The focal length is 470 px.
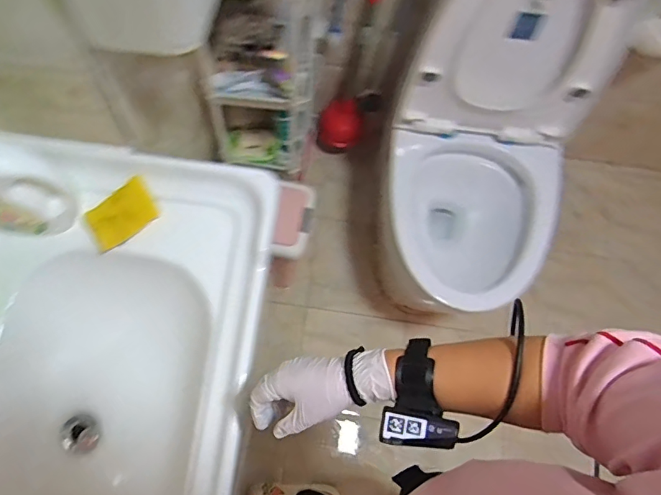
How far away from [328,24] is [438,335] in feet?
2.942

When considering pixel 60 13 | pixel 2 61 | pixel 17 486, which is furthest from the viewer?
pixel 17 486

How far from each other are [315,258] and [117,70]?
944 millimetres

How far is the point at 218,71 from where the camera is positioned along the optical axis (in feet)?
3.317

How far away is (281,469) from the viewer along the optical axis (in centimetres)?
122.1

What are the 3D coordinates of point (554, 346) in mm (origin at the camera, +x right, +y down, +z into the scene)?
(185, 87, 419)

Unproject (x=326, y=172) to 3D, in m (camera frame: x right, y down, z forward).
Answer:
(-0.027, -0.231, 1.583)

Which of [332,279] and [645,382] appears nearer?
[645,382]

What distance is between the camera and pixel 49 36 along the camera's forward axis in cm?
48.8

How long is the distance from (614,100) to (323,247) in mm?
864

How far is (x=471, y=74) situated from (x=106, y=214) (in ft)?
2.717

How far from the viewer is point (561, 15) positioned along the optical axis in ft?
3.277

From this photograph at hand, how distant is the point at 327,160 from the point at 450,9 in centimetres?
62.6

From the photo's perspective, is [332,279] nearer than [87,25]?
No

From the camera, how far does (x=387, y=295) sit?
149.7cm

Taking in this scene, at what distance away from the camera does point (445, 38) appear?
1.064m

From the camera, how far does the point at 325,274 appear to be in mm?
1484

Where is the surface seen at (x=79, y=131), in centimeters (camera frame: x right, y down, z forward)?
(-34.3, -15.6, 61.9)

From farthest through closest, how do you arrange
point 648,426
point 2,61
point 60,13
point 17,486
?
1. point 17,486
2. point 2,61
3. point 60,13
4. point 648,426

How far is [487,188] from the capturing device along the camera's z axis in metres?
1.300

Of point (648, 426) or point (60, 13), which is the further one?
point (60, 13)

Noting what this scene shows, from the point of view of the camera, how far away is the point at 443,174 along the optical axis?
1.310 meters

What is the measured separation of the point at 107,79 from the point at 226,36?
0.470 m
